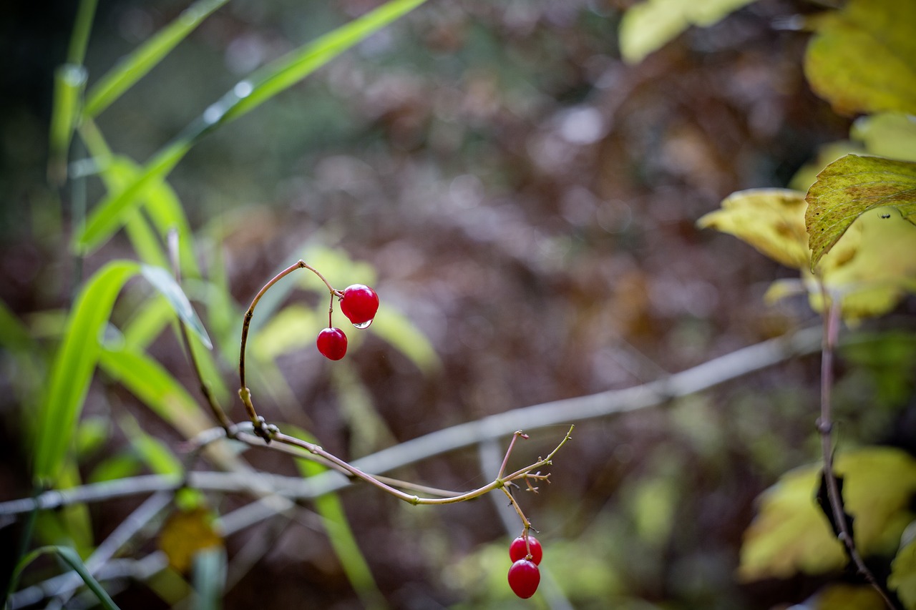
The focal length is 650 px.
What's the pair of red berry at (356, 314)'s width? Use inches. Return JSON.
=> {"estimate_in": 0.4}
How long is the pair of red berry at (356, 314) in actual size? Use inches. Return JSON.
=> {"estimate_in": 0.7}
Checking: how far is the green plant stem at (247, 323) from my camera right now? Use inches. Return JSON.
=> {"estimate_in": 5.5}
